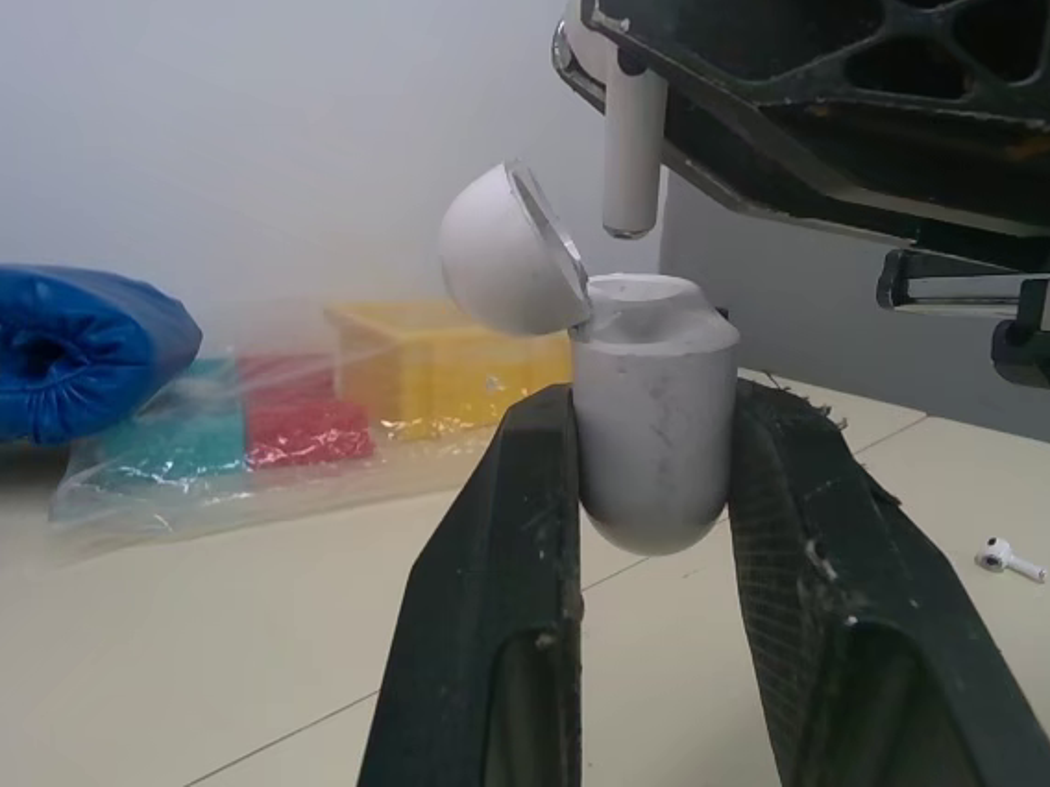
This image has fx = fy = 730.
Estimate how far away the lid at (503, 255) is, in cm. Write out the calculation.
Physical span ~ 1.8 cm
Edge pixels: (464, 190), (550, 332)
Span in pixels = sqrt((550 - 464)**2 + (332 - 190)**2) = 166 px
Distance = focal length * physical span / span in pixels = 730 * 1.8 / 166 = 7.9 cm
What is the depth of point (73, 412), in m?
0.367
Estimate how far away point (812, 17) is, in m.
0.064
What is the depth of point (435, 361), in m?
0.491
